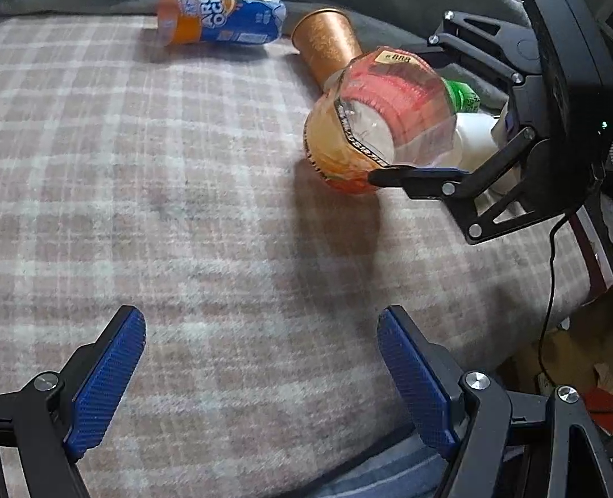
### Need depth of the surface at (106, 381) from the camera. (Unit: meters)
Around 0.078 meters

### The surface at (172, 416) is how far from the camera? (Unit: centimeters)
Around 15.3 centimeters

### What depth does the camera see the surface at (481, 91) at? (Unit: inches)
Around 19.7 inches

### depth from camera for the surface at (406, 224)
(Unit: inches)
Around 11.5 inches

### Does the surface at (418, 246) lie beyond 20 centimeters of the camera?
Yes

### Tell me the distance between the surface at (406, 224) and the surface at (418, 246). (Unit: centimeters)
Around 2.2 centimeters

